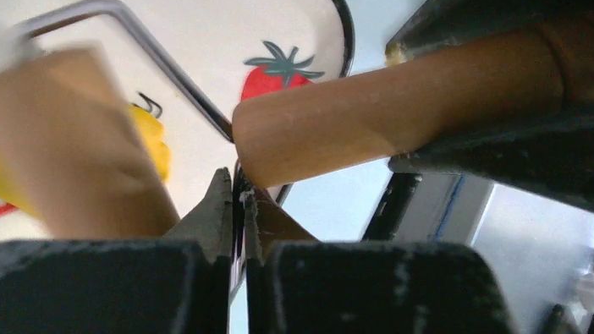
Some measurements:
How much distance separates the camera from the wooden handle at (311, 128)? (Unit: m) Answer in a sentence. The camera is 0.10 meters from the wooden handle at (311, 128).
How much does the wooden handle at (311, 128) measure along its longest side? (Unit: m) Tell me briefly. Around 0.08 meters, longest side.
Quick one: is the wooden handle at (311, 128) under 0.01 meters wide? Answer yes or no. no
